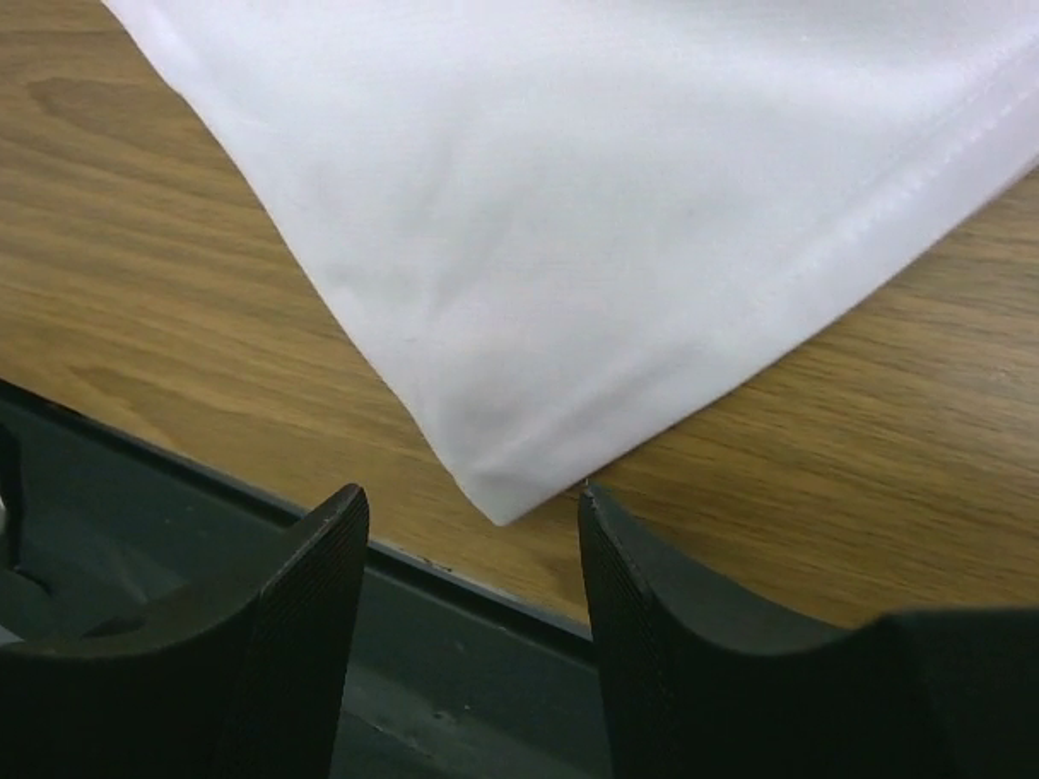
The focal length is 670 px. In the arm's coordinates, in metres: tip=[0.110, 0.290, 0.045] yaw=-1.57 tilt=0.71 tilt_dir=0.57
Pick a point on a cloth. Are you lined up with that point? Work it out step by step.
Cloth: at (569, 214)
Where the gripper would land if lowered vertically: (526, 454)
Gap right in the image ~ 0.011 m
Gap up in the image ~ 0.061 m
Image right, in the arm's axes = (cos(yaw), sin(yaw)) = (cos(-1.57), sin(-1.57)) = (0.001, -1.000)
Image up, in the arm's axes = (-sin(yaw), cos(yaw)) = (1.000, 0.001)
Move = gap right * image right + gap up * image up = 0.011 * (0.001, -1.000) + 0.061 * (1.000, 0.001) = (0.061, -0.011) m
Goal = tip + move = (0.110, 0.290) + (0.061, -0.011) = (0.171, 0.279) m
Length of the move = sqrt(0.061**2 + (-0.011)**2) = 0.062 m
Lined up (within 0.02 m)? 0.062 >= 0.02, so no
